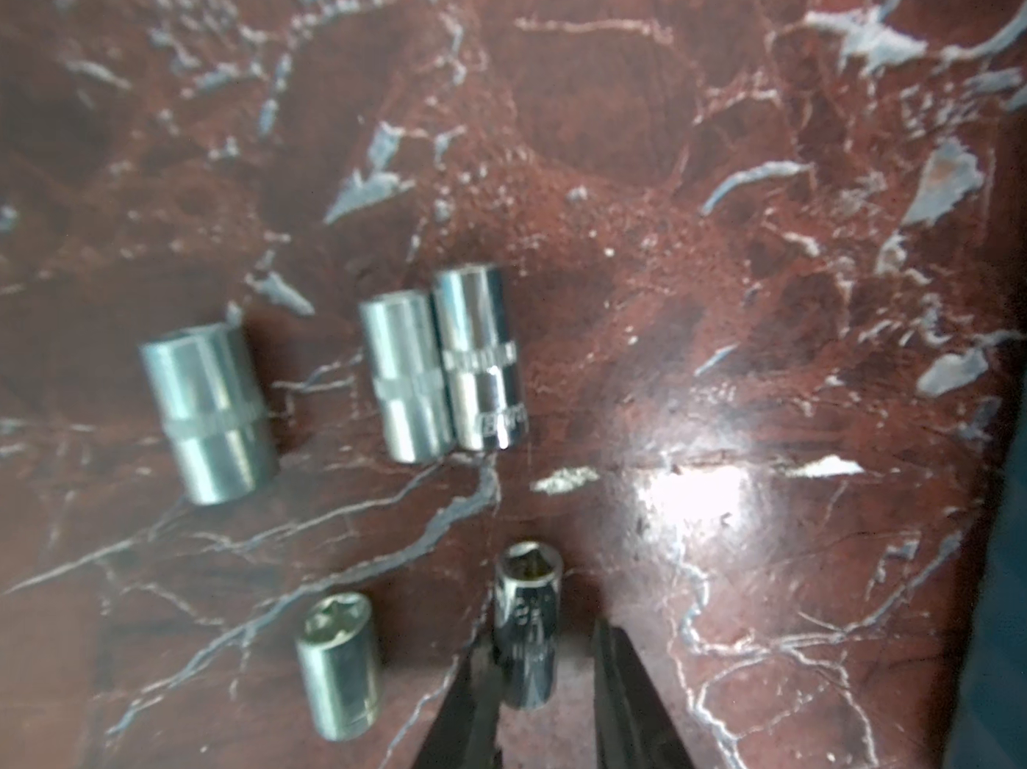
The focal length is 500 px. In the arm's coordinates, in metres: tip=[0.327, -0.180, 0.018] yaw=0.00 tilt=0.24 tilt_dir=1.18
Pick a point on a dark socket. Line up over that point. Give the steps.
Dark socket: pixel (527, 632)
Spot straight below the gripper: (549, 649)
Offset right in the image ≈ -0.005 m
Offset up in the image ≈ 0.009 m
Image right, in the arm's axes = (cos(yaw), sin(yaw)) = (cos(0.00), sin(0.00)) = (1.000, 0.000)
Image up, in the arm's axes = (-sin(yaw), cos(yaw)) = (0.000, 1.000)
Move = offset right × image right + offset up × image up = -0.005 × (1.000, 0.000) + 0.009 × (0.000, 1.000) = (-0.005, 0.009) m
Goal = tip + move = (0.327, -0.180) + (-0.005, 0.009) = (0.322, -0.171) m
Length of the move = √((-0.005)² + 0.009²) = 0.010 m
Lined up before the move (within 0.02 m)? 0.010 < 0.02, so yes
